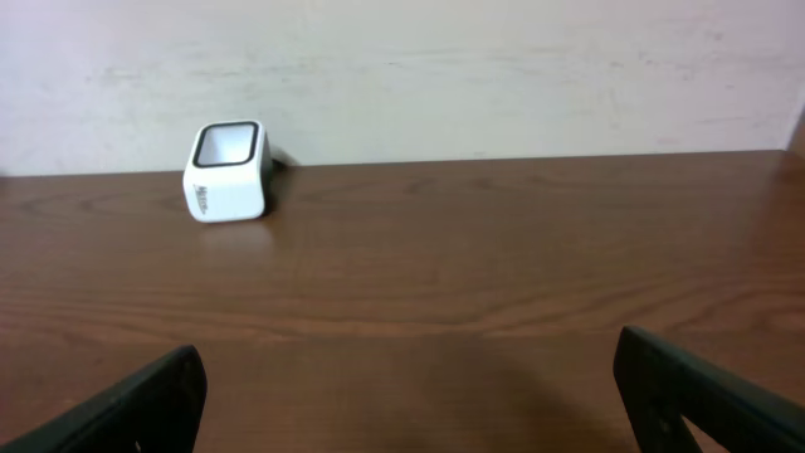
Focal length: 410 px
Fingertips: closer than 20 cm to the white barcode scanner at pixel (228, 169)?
no
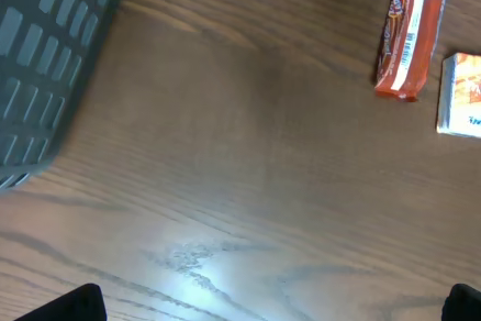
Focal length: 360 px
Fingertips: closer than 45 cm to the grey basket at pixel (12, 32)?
yes
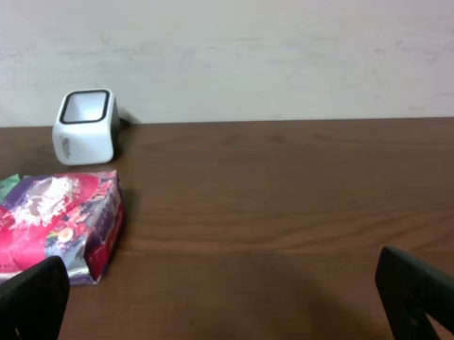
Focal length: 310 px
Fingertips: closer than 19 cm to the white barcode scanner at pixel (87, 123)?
no
